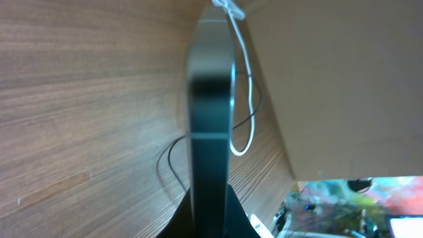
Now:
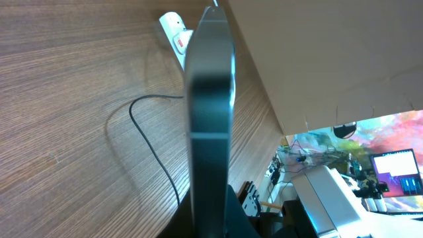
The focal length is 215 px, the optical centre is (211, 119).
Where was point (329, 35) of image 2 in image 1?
[348, 91]
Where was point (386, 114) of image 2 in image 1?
[405, 175]
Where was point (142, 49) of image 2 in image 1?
[177, 85]
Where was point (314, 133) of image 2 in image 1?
[326, 182]
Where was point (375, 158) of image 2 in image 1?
[391, 220]
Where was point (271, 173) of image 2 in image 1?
[277, 217]
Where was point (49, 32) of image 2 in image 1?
[106, 65]
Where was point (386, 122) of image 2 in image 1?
[405, 182]
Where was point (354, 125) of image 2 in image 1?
[369, 181]
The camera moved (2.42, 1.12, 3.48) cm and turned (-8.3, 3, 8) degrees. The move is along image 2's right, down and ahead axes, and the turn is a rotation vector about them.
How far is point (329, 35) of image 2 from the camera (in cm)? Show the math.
Same point in image 1: (348, 91)
Lens distortion: small
With the camera's turn undone = (348, 91) rotated by (8.3, -3, -8) degrees = (330, 42)
Shift in y = 42 - 35 = 7 px, too small to triangulate
Depth by eye ≈ 71.7 cm
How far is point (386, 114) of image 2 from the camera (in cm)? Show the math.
Same point in image 1: (405, 175)
Lens distortion: small
With the camera's turn undone = (405, 175) rotated by (8.3, -3, -8) degrees = (386, 116)
Shift in y = 116 - 114 = 2 px, too small to triangulate
Depth by eye ≈ 74.0 cm
